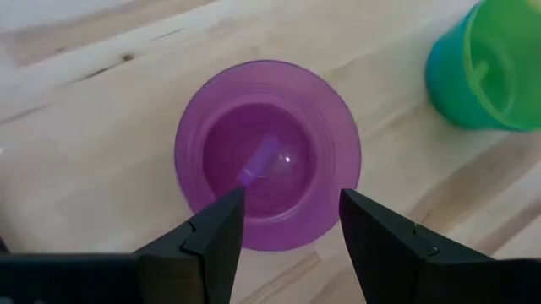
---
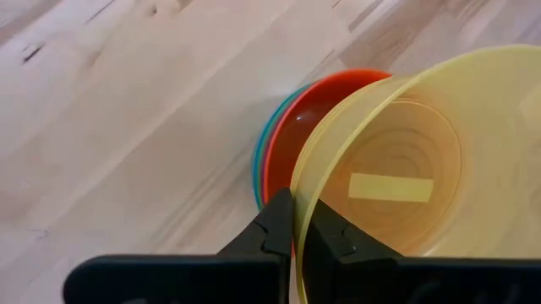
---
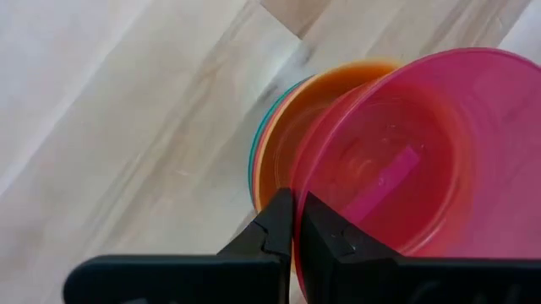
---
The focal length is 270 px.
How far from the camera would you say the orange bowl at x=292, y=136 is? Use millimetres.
152
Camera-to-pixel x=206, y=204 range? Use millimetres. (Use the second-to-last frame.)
190
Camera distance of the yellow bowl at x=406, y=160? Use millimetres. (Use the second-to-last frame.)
130
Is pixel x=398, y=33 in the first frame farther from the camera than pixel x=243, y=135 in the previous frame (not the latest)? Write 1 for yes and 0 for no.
1
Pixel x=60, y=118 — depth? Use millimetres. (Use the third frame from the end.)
182
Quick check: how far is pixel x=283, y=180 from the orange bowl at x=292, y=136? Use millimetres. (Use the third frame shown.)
25
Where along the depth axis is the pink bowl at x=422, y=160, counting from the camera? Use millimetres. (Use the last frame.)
139
